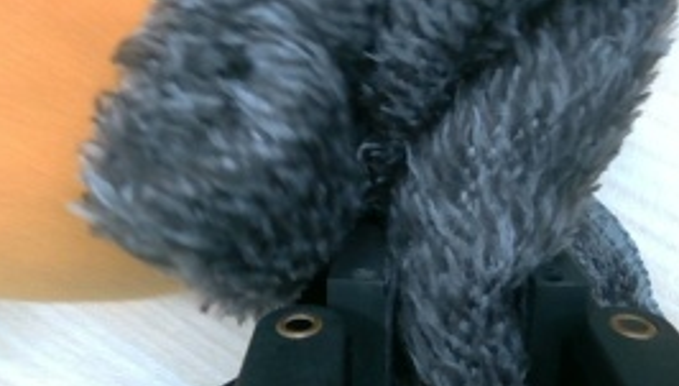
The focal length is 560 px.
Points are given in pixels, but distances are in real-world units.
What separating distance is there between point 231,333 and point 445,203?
0.076 meters

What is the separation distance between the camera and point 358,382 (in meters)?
0.076

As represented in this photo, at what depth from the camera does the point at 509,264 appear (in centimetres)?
7.8

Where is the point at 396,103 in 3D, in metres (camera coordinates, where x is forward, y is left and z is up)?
(0.085, -0.009, 0.014)

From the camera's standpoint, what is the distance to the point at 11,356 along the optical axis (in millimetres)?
138

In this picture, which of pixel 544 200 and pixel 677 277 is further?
pixel 677 277

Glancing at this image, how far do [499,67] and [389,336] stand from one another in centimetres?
4.2

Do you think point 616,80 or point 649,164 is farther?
point 649,164

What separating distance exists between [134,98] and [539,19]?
0.195 ft

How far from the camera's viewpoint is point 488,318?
0.078 m

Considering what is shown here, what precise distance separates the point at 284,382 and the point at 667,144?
0.429 ft

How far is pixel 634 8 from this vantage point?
7.3 centimetres

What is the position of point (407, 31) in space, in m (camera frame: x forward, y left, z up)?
(0.080, -0.010, 0.023)

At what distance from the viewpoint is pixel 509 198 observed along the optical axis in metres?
0.078

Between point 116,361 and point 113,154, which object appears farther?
point 116,361

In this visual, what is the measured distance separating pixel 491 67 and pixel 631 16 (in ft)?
0.065

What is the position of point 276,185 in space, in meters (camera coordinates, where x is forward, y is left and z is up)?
(0.086, 0.009, 0.001)

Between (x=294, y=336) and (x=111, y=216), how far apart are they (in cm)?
3.8

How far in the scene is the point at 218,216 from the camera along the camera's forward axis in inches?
3.42

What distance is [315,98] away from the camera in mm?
84

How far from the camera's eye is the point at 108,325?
0.139m
